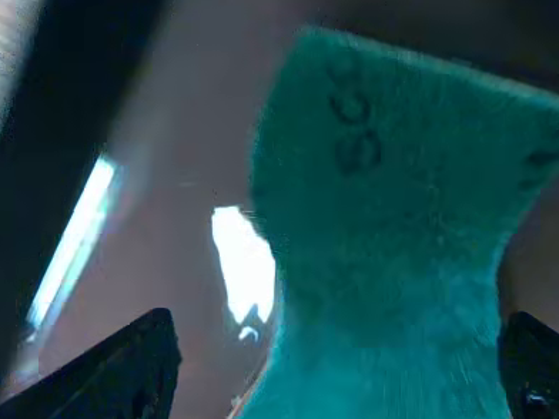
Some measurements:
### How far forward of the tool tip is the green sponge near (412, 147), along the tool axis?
Approximately 0.022 m.

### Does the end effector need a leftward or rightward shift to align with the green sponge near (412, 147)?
Right, no doubt.

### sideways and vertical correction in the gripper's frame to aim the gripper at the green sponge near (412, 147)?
Move 0.017 m right and 0.033 m up.

